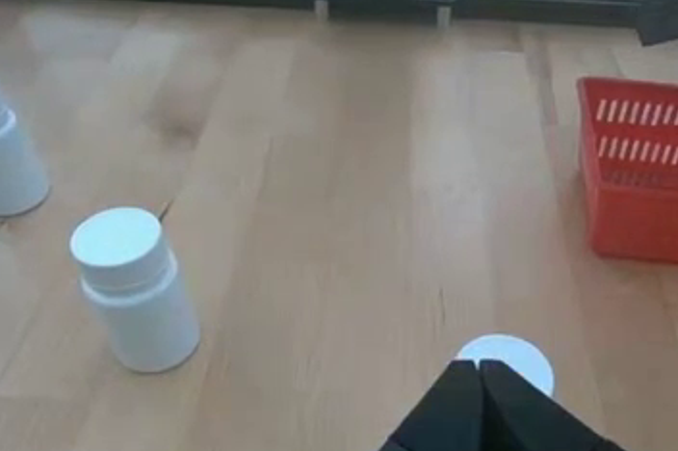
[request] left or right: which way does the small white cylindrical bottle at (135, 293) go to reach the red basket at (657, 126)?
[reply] right
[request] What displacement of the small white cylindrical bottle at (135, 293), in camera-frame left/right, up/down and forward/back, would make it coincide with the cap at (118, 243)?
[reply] left by 0.5 centimeters, up by 2.1 centimeters and back by 0.5 centimeters
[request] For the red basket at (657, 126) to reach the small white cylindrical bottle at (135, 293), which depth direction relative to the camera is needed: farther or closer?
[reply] closer
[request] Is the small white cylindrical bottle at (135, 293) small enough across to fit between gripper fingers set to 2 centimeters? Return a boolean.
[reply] false
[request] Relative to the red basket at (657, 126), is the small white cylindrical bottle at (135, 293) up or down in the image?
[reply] down
